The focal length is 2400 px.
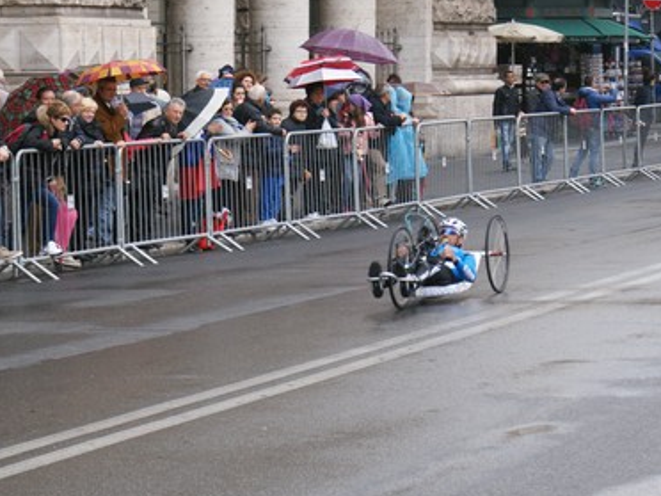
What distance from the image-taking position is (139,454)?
10.7 meters

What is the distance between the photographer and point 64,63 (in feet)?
87.1

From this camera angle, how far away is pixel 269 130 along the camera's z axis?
79.1 ft

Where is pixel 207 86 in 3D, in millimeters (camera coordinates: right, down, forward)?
(-1237, -1620, 24057)

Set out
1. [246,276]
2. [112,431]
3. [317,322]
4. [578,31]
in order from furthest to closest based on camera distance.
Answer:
[578,31] > [246,276] > [317,322] > [112,431]

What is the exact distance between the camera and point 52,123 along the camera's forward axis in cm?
2064

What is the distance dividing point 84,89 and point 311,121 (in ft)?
10.6

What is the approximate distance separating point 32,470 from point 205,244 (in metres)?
12.0

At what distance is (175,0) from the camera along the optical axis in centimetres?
3218

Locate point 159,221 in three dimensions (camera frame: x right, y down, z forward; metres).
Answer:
(-1.56, -0.24, 21.80)

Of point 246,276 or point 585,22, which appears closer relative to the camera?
point 246,276

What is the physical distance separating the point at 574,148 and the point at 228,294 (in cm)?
1368

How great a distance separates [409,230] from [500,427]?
5.84 meters

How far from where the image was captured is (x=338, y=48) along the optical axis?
2953cm

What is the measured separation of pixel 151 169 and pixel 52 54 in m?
5.16

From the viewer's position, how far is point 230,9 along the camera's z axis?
32.3 meters

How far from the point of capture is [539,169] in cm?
3001

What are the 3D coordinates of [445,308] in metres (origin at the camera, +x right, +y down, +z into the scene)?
(0.79, 0.41, 16.52)

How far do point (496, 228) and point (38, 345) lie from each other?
3931 millimetres

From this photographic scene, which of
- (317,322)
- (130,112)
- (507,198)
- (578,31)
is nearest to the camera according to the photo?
(317,322)

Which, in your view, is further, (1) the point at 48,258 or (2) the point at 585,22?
(2) the point at 585,22

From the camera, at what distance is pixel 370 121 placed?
2674 cm

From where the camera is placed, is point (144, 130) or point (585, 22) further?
point (585, 22)
